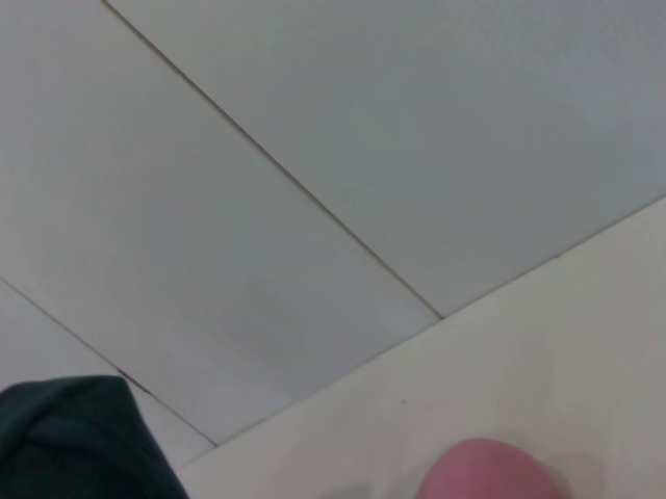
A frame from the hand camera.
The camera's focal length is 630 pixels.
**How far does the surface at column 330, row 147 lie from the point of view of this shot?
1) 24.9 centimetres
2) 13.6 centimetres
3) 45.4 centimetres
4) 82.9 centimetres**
3) 45.4 centimetres

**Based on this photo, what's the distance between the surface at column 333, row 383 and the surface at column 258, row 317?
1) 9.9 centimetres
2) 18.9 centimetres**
1) 9.9 centimetres

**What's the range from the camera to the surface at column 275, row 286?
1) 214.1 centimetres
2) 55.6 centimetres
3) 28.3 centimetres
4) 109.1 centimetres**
2) 55.6 centimetres

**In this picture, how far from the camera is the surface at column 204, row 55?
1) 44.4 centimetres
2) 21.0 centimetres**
1) 44.4 centimetres

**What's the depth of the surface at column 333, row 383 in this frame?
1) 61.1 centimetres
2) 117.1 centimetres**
1) 61.1 centimetres

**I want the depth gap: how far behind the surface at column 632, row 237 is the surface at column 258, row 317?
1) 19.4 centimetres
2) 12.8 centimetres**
1) 19.4 centimetres

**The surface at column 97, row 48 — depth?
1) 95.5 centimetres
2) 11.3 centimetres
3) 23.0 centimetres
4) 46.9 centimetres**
4) 46.9 centimetres

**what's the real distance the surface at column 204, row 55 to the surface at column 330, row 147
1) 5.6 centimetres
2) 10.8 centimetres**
2) 10.8 centimetres

